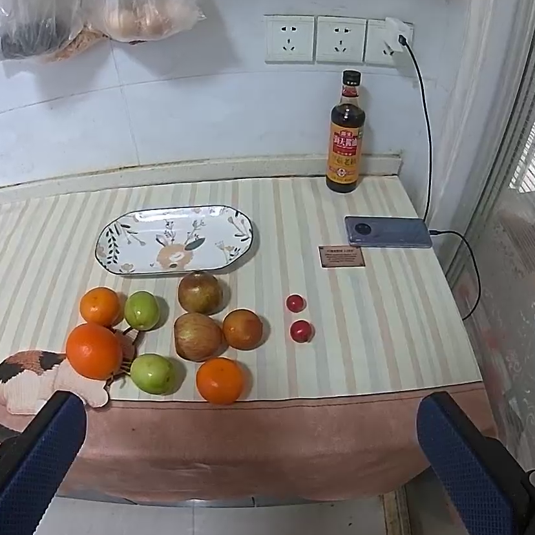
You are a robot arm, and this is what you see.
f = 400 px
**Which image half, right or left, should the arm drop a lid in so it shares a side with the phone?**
Right

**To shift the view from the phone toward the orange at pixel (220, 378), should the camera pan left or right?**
Left

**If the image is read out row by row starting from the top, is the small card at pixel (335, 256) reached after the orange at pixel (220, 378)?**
No

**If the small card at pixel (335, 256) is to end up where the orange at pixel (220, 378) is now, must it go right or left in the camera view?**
Left

